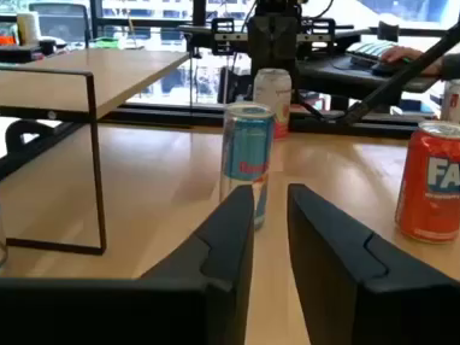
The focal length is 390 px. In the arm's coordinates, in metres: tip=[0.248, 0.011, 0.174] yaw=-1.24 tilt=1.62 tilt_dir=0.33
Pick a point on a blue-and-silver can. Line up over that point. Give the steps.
Blue-and-silver can: at (247, 132)
Spot straight below the gripper: below the picture
Error right in the picture ≈ 0.008 m
Error up in the picture ≈ 0.264 m
Picture right, in the arm's axes = (cos(yaw), sin(yaw)) = (cos(-1.24), sin(-1.24)) = (0.325, -0.946)
Picture up, in the arm's axes = (-sin(yaw), cos(yaw)) = (0.946, 0.325)
Move = error right · picture right + error up · picture up = 0.008 · (0.325, -0.946) + 0.264 · (0.946, 0.325) = (0.252, 0.078) m
New position = tip + move = (0.248, 0.011) + (0.252, 0.078) = (0.500, 0.089) m
Length of the move = √(0.252² + 0.078²) = 0.264 m
Lined up already (within 0.02 m)? 0.264 ≥ 0.02, so no
